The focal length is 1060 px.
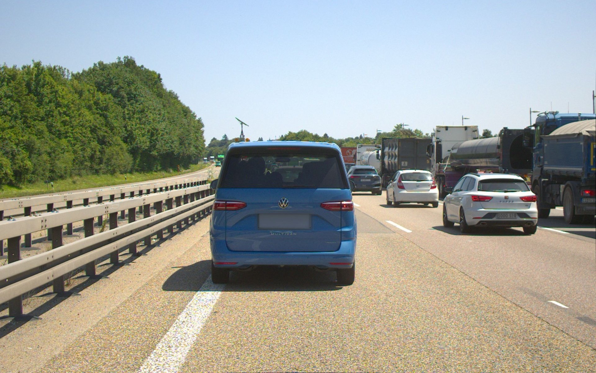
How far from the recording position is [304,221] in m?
13.0

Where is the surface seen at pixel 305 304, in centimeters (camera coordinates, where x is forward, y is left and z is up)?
(1201, -11, -136)

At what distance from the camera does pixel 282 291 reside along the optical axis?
13.3 m

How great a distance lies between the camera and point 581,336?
977 cm

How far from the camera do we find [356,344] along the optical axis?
9269 mm

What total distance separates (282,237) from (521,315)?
312cm

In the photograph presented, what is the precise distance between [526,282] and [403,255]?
448cm

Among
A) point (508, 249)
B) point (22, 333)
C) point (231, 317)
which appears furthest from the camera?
point (508, 249)

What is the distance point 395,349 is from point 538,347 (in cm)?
125

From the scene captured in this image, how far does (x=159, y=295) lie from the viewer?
12800 mm

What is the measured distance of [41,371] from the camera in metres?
8.15

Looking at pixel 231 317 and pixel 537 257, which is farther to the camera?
pixel 537 257

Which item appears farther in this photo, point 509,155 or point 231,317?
point 509,155

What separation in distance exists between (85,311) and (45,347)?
7.50ft

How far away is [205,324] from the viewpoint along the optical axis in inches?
414

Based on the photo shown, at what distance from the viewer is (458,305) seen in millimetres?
12038

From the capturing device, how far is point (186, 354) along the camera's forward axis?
8847 mm

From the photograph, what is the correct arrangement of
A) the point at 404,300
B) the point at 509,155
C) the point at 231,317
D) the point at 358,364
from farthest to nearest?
the point at 509,155 → the point at 404,300 → the point at 231,317 → the point at 358,364

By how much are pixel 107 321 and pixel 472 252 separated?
10.2 m

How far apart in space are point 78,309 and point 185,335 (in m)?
2.23

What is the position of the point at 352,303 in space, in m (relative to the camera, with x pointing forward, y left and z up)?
(12.07, -0.64, -1.36)

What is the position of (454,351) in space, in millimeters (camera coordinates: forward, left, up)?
(9104, -1357, -1436)

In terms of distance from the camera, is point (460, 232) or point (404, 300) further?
point (460, 232)
